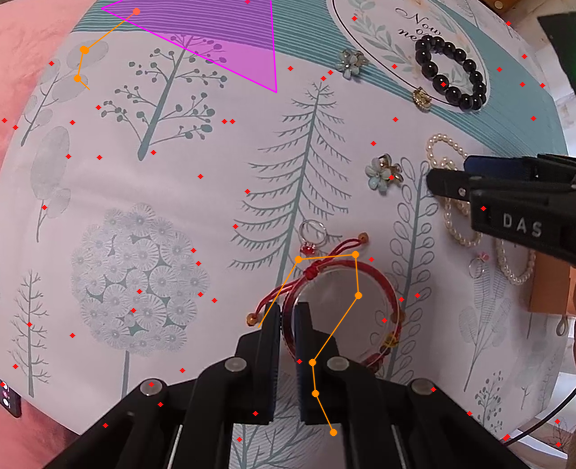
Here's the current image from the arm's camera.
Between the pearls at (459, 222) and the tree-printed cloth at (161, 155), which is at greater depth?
My answer is the pearls.
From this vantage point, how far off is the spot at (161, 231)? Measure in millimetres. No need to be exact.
146 mm or so.
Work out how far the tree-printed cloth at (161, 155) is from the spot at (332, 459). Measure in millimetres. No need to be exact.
About 234 mm, straight-line.
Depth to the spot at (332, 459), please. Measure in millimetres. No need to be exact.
146 mm.
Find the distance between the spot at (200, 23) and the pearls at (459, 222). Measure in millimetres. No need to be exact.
Best guess: 257 mm.
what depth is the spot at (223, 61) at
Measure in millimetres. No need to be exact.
163 mm or so.
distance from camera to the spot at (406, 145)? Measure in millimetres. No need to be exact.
181 mm or so.
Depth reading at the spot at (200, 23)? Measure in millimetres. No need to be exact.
That's 163 mm.
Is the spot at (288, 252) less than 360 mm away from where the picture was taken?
Yep
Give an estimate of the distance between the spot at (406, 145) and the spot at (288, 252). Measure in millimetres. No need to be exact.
approx 117 mm
